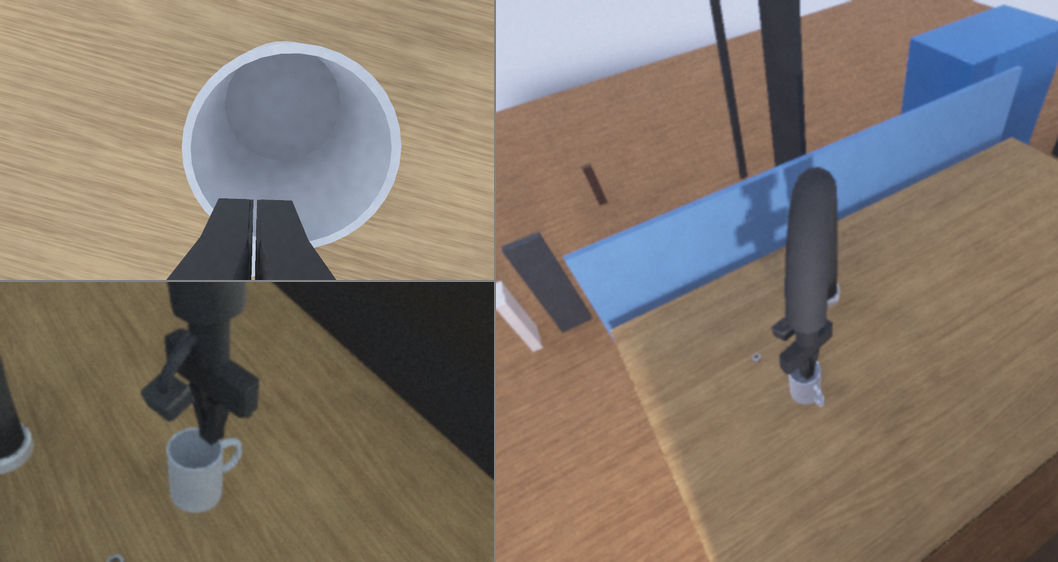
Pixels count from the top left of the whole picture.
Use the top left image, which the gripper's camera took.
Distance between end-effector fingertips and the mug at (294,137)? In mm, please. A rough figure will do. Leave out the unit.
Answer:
105
